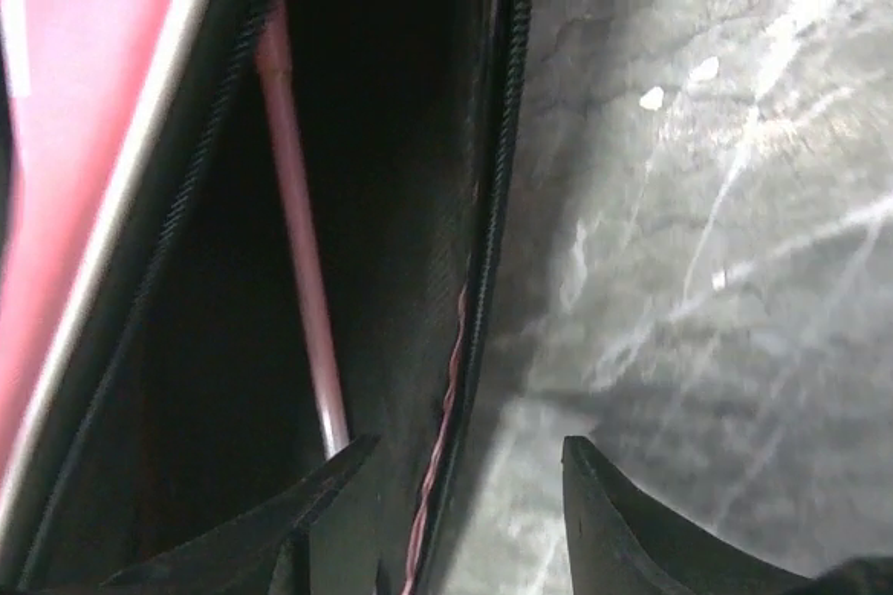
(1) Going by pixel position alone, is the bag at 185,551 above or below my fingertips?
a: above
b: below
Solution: b
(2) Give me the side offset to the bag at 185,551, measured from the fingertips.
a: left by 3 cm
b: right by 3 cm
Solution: a
